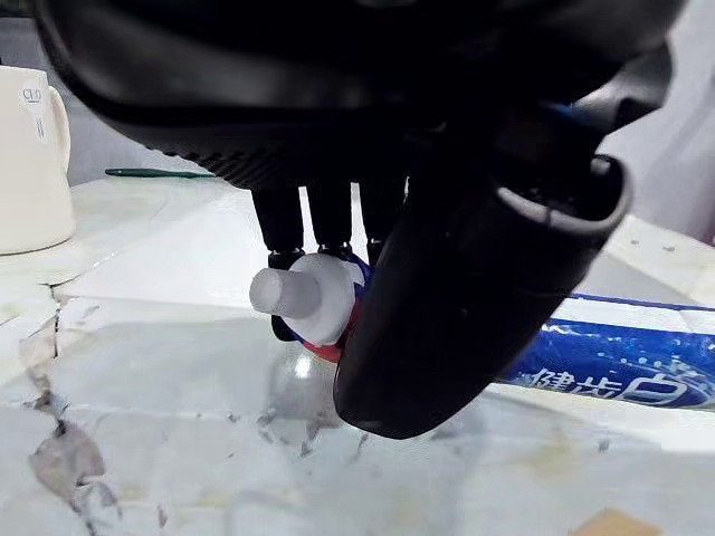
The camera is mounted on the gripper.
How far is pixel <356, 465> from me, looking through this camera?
11.7 cm
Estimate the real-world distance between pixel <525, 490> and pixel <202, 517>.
10.6 cm
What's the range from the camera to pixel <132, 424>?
12.3 cm
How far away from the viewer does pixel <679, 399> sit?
11.3 cm
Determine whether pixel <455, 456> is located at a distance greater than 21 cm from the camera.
no
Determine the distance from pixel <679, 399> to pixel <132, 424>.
19.1 cm
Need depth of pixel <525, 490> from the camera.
11.5 cm
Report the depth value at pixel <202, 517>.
10.7 cm
